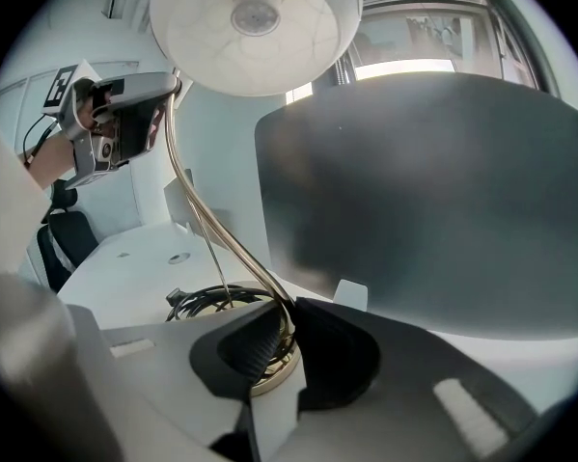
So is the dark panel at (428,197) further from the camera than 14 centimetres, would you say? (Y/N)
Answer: N
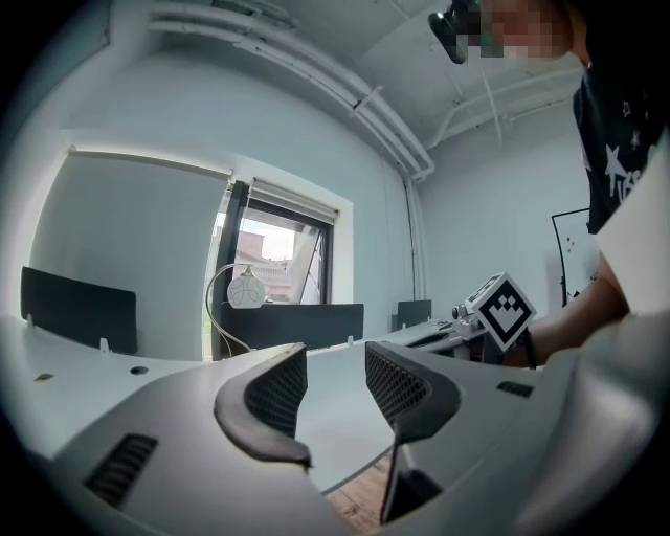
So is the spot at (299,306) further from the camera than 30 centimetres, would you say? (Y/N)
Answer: Y
